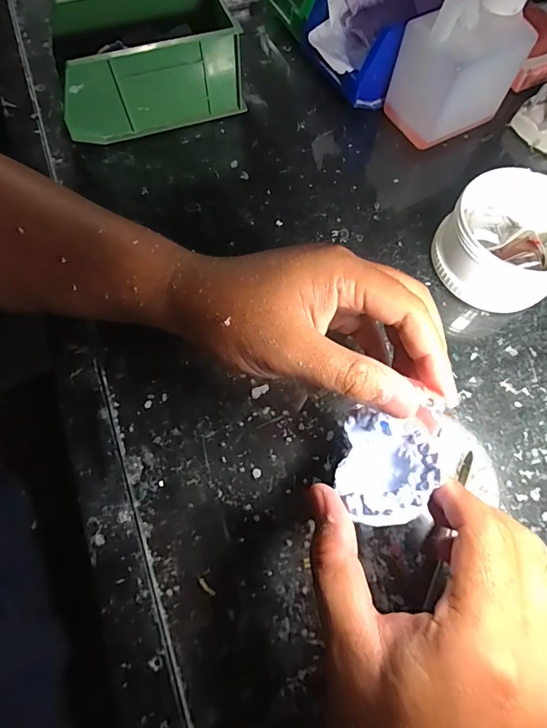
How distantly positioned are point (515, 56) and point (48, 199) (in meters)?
0.383

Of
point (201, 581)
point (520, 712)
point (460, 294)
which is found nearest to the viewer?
point (520, 712)

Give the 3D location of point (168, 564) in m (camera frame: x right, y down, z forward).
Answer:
(-0.065, 0.118, 0.299)

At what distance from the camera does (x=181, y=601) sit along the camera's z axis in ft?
0.956

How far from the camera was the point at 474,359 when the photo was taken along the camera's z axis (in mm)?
335

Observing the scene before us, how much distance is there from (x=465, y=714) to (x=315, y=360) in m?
0.137

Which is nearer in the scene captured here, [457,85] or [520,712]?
[520,712]

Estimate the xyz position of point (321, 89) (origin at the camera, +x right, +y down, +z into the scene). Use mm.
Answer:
(50, -286, 412)

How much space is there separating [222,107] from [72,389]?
0.292 m

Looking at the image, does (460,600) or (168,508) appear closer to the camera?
(460,600)

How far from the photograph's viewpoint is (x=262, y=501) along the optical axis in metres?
0.306

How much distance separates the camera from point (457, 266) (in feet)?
1.101

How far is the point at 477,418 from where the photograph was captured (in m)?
0.323

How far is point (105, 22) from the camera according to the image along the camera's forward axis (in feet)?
1.192

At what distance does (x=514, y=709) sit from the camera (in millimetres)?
179

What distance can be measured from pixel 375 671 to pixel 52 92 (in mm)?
528

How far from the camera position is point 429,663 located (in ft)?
0.625

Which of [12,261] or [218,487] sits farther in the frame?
[218,487]

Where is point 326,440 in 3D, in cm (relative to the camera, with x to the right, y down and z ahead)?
(3.7, 4.8, 31.8)

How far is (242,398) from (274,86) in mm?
333

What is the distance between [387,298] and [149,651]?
24.2 centimetres

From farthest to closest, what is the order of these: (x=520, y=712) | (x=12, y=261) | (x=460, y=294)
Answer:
1. (x=460, y=294)
2. (x=12, y=261)
3. (x=520, y=712)

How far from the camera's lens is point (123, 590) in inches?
11.58
